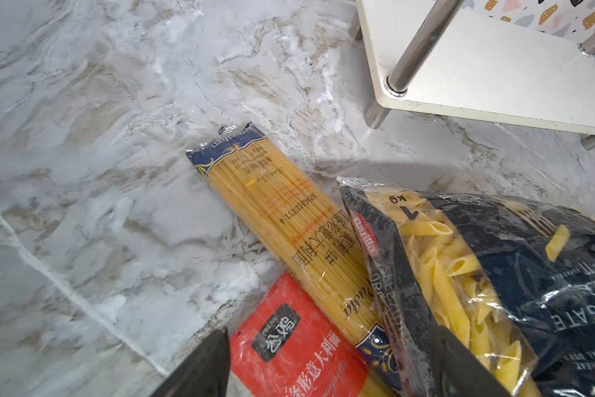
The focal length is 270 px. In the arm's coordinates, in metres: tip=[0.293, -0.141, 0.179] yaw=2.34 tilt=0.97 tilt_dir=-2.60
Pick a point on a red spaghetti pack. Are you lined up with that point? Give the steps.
Red spaghetti pack: at (297, 350)
Going straight down, the gripper lands at: (274, 344)
Offset right in the image ~ 0.016 m
Offset up in the image ~ -0.005 m
Image right, in the arm's axes = (cos(yaw), sin(yaw)) = (cos(2.34), sin(2.34)) = (-0.696, 0.718)
Image up, in the arm's axes = (-sin(yaw), cos(yaw)) = (-0.718, -0.696)
Move = offset right * image right + offset up * image up = 0.016 * (-0.696, 0.718) + (-0.005) * (-0.718, -0.696) = (-0.008, 0.015) m
Goal = tip + move = (0.293, -0.141) + (-0.008, 0.015) = (0.285, -0.126) m
Distance to move = sqrt((-0.008)**2 + 0.015**2) = 0.017 m
Lined up (within 0.02 m)? 0.017 < 0.02, so yes
